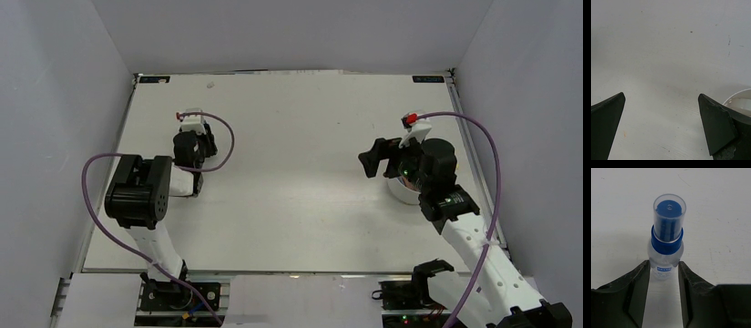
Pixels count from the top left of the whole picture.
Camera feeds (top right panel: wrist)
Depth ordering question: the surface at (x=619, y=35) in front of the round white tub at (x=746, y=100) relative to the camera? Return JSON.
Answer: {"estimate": false}
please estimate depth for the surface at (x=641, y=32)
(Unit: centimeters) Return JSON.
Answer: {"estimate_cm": 43}
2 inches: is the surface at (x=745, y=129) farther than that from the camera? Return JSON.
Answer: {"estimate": true}
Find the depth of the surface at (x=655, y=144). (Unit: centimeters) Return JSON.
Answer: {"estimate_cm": 31}
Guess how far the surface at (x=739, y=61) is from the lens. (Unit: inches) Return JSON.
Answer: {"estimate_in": 13}
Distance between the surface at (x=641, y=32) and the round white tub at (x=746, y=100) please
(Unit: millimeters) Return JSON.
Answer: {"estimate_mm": 365}
